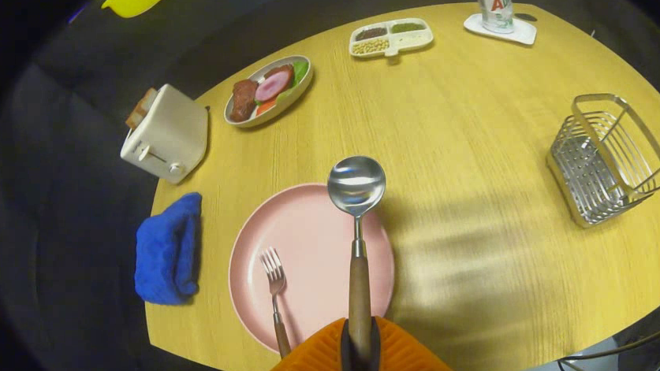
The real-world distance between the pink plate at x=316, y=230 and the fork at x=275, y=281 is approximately 79mm.
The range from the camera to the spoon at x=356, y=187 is 173mm.
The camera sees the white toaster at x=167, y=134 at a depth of 390mm.
